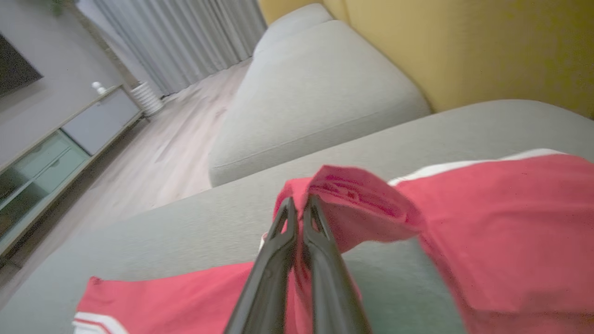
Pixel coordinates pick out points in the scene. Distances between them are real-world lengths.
- the point at (119, 154) → the point at (490, 50) length: 2.86 m
- Distance (the point at (67, 94), the point at (178, 122)): 1.18 m
- the point at (61, 100) camera depth: 2.13 m
- the point at (129, 167) distance from lens: 1.86 m
